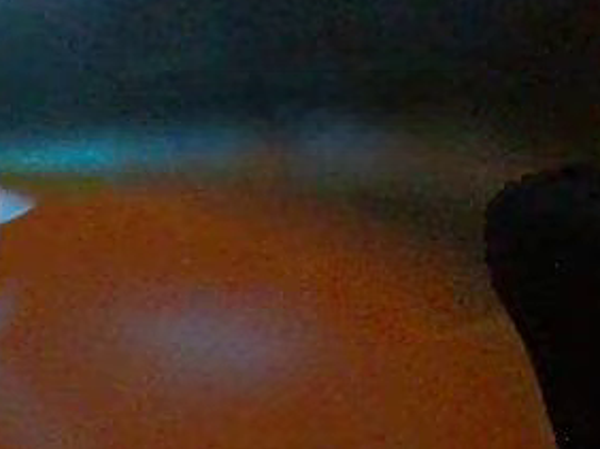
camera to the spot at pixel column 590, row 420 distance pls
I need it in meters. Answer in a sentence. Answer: The camera sees the spot at pixel column 590, row 420 at a depth of 0.087 m.
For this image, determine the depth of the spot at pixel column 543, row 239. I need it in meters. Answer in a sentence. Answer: The camera sees the spot at pixel column 543, row 239 at a depth of 0.096 m.
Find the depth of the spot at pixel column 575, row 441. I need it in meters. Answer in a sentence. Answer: The distance between the lens and the spot at pixel column 575, row 441 is 0.089 m.
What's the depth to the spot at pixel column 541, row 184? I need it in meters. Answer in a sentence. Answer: The camera's distance to the spot at pixel column 541, row 184 comes out to 0.100 m.
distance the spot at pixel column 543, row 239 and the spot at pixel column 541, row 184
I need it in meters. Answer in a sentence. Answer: The vector from the spot at pixel column 543, row 239 to the spot at pixel column 541, row 184 has a length of 0.007 m.
